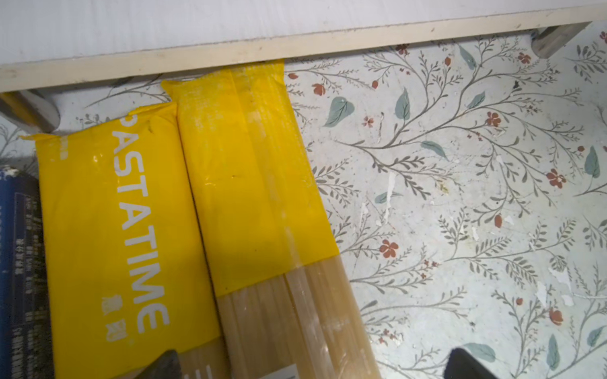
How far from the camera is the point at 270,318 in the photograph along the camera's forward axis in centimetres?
15.2

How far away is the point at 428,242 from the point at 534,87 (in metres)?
0.20

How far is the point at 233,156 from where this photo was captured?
0.18 metres

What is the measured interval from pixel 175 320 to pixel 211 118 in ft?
0.38

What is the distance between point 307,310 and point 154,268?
88 millimetres

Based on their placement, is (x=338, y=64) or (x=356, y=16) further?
(x=338, y=64)

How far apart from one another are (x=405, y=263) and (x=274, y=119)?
0.14 meters

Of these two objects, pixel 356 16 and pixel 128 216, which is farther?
pixel 356 16

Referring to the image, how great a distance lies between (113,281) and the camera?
0.476 ft

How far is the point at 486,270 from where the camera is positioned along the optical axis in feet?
0.67

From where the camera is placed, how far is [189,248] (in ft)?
0.53

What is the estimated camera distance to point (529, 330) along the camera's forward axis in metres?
0.19

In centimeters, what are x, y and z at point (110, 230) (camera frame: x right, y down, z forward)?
(-10.6, 2.2, 15.2)

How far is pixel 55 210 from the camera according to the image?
15.7 centimetres

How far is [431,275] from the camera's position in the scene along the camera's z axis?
19.8 centimetres

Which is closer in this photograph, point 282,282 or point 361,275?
point 282,282

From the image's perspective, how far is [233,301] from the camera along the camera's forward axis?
0.503ft

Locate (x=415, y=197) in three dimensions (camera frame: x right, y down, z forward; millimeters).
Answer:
(91, 7, 217)

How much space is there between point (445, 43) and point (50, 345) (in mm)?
374

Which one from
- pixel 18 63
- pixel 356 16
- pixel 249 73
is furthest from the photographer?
pixel 249 73

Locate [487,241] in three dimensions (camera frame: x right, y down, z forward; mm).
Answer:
(149, 40, 212)

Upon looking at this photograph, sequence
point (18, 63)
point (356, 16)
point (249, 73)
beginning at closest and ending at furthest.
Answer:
point (18, 63) < point (356, 16) < point (249, 73)
